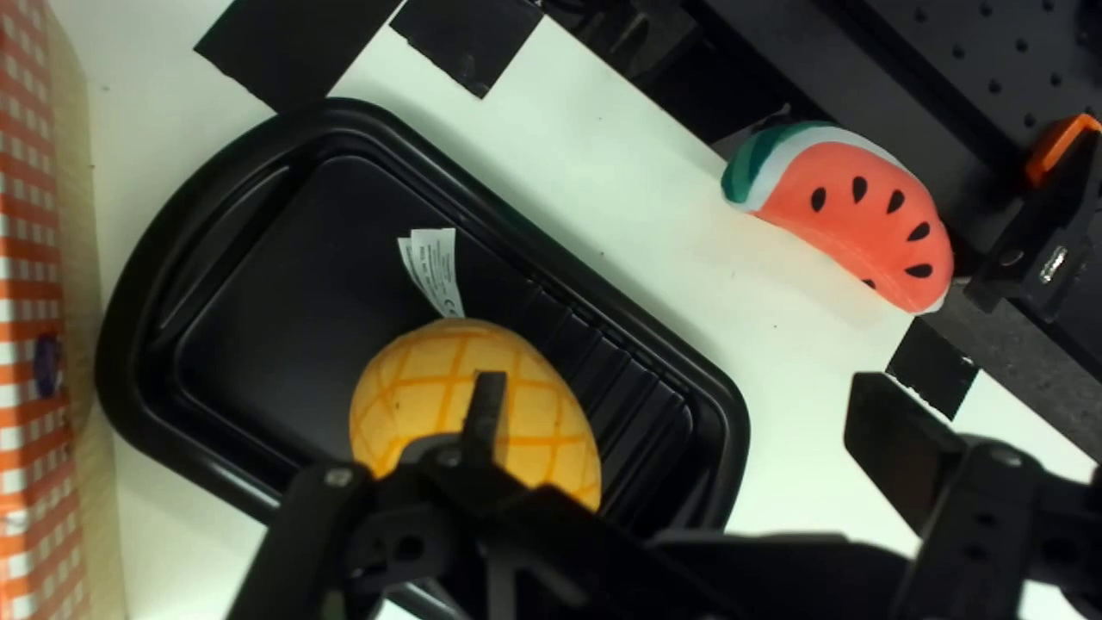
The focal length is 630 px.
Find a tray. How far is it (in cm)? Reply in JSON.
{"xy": [284, 284], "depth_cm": 26.1}
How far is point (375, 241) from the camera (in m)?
0.27
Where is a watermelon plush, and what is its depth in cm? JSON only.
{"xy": [848, 216], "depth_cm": 26.7}
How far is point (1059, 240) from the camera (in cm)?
26.5
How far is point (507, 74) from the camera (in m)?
0.28
